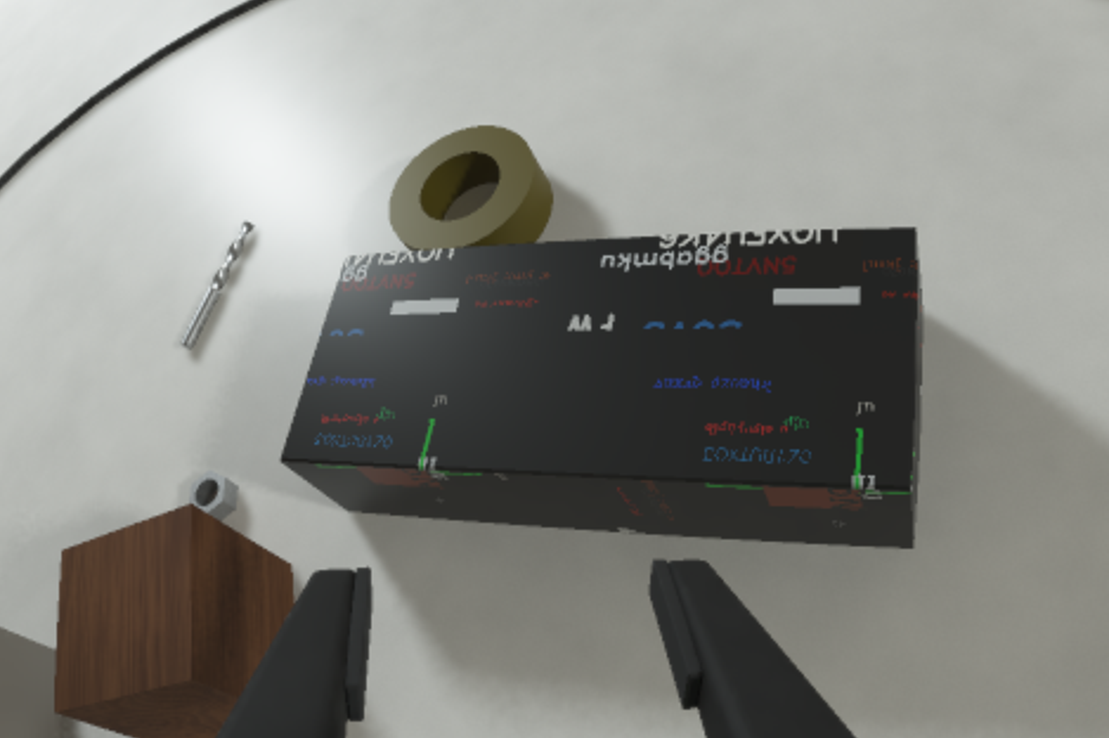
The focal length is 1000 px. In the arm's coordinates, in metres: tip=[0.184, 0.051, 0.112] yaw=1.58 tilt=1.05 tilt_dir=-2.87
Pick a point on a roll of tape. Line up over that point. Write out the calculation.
Roll of tape: pixel (462, 173)
Where the gripper would land if it went straight down: (694, 726)
Offset right in the picture ≈ -0.057 m
Offset up in the picture ≈ 0.213 m
Picture right, in the arm's axes = (cos(yaw), sin(yaw)) = (cos(1.58), sin(1.58)) = (-0.009, 1.000)
Picture up, in the arm's axes = (-sin(yaw), cos(yaw)) = (-1.000, -0.009)
Move = offset right * picture right + offset up * picture up = -0.057 * (-0.009, 1.000) + 0.213 * (-1.000, -0.009) = (-0.212, -0.059) m
Target = tip + move = (0.184, 0.051) + (-0.212, -0.059) = (-0.028, -0.008) m
Distance to move = sqrt((-0.212)^2 + (-0.059)^2) = 0.220 m
Lined up to begin with (within 0.02 m)? 0.220 >= 0.02, so no
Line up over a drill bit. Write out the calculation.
Drill bit: pixel (213, 289)
Where the gripper would land if it went straight down: (694, 726)
Offset right in the picture ≈ -0.174 m
Offset up in the picture ≈ 0.202 m
Picture right, in the arm's axes = (cos(yaw), sin(yaw)) = (cos(1.58), sin(1.58)) = (-0.009, 1.000)
Picture up, in the arm's axes = (-sin(yaw), cos(yaw)) = (-1.000, -0.009)
Move = offset right * picture right + offset up * picture up = -0.174 * (-0.009, 1.000) + 0.202 * (-1.000, -0.009) = (-0.200, -0.176) m
Target = tip + move = (0.184, 0.051) + (-0.200, -0.176) = (-0.016, -0.125) m
Distance to move = sqrt((-0.200)^2 + (-0.176)^2) = 0.266 m
Lined up to begin with (within 0.02 m)? 0.266 >= 0.02, so no
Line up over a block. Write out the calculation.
Block: pixel (166, 625)
Where the gripper would land if it went straight down: (694, 726)
Offset right in the picture ≈ -0.135 m
Offset up in the picture ≈ 0.034 m
Picture right, in the arm's axes = (cos(yaw), sin(yaw)) = (cos(1.58), sin(1.58)) = (-0.009, 1.000)
Picture up, in the arm's axes = (-sin(yaw), cos(yaw)) = (-1.000, -0.009)
Move = offset right * picture right + offset up * picture up = -0.135 * (-0.009, 1.000) + 0.034 * (-1.000, -0.009) = (-0.033, -0.135) m
Target = tip + move = (0.184, 0.051) + (-0.033, -0.135) = (0.151, -0.084) m
Distance to move = sqrt((-0.033)^2 + (-0.135)^2) = 0.139 m
Lined up to begin with (within 0.02 m)? 0.139 >= 0.02, so no
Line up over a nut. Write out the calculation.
Nut: pixel (206, 490)
Where the gripper would land if it went straight down: (694, 726)
Offset right in the picture ≈ -0.167 m
Offset up in the picture ≈ 0.107 m
Picture right, in the arm's axes = (cos(yaw), sin(yaw)) = (cos(1.58), sin(1.58)) = (-0.009, 1.000)
Picture up, in the arm's axes = (-sin(yaw), cos(yaw)) = (-1.000, -0.009)
Move = offset right * picture right + offset up * picture up = -0.167 * (-0.009, 1.000) + 0.107 * (-1.000, -0.009) = (-0.105, -0.168) m
Target = tip + move = (0.184, 0.051) + (-0.105, -0.168) = (0.079, -0.117) m
Distance to move = sqrt((-0.105)^2 + (-0.168)^2) = 0.198 m
Lined up to begin with (within 0.02 m)? 0.198 >= 0.02, so no
